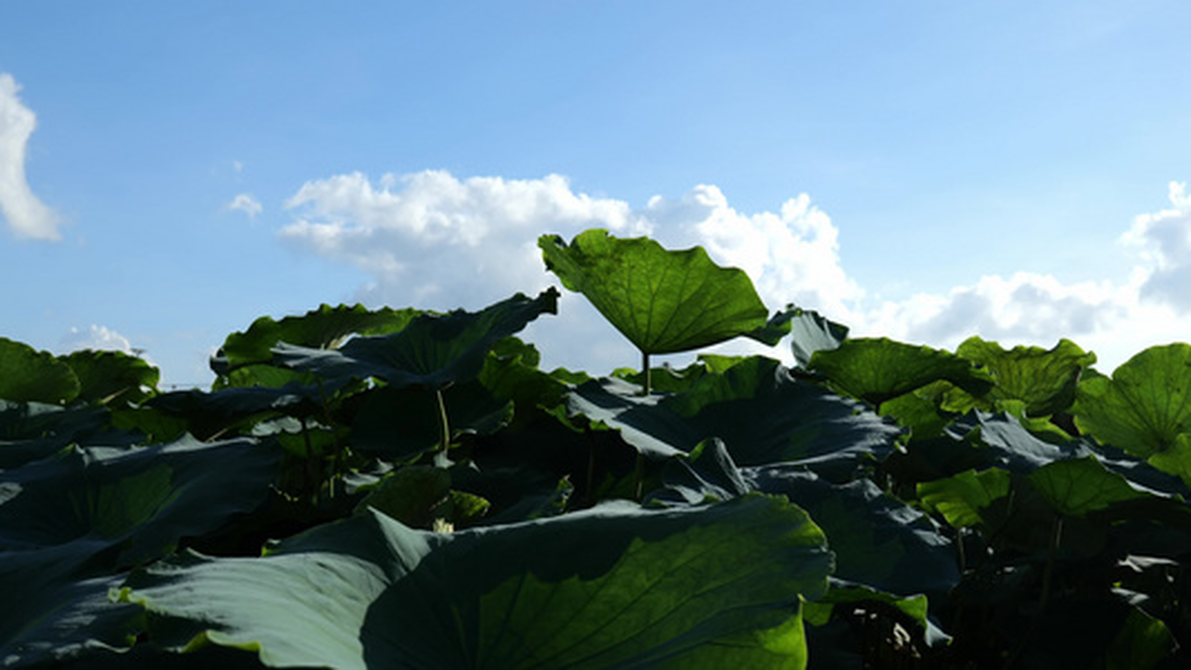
1. Depth to the upright lotus leaf near <745, 418>, please. (Unit: feet) Digits only.
8.3
2. Check whether the distance from the camera to the green lotus leaf near <423, 347> exceeds 4 feet. Yes or no?
Yes.
3. What's the z-distance of the surface at <432, 349> from the camera in feet? Digits only.
8.7
4. Depth to the surface at <519, 541>, please. (Unit: feet) Digits only.
6.0
5. Depth-wise, how much farther is the surface at <912, 365> than the surface at <421, 552> in feet? Digits only.
3.0
